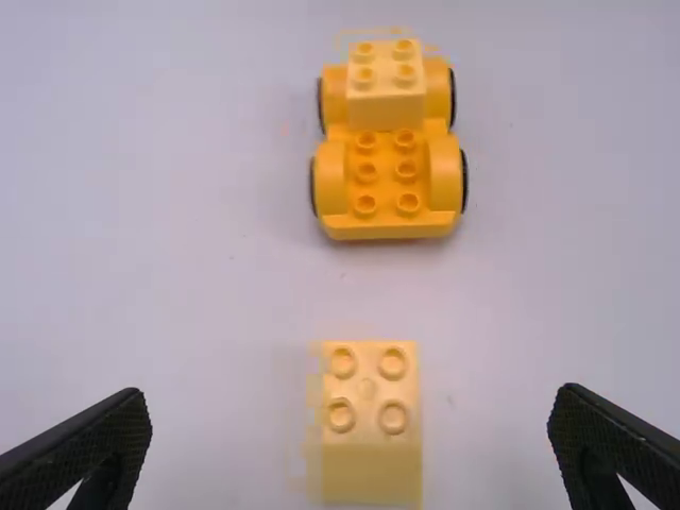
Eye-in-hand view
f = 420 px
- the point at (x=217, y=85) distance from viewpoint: 0.23 m
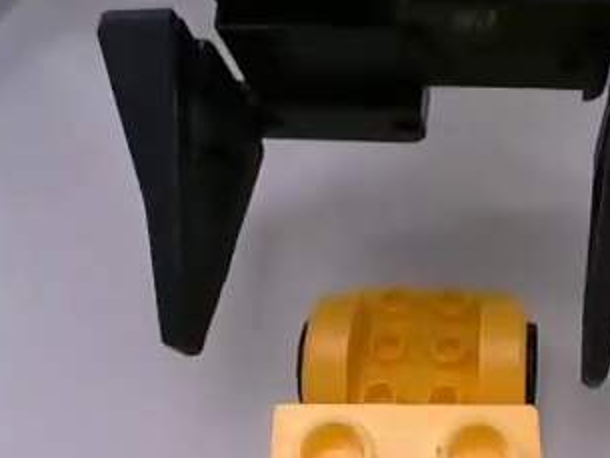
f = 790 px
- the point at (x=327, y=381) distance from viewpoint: 0.19 m
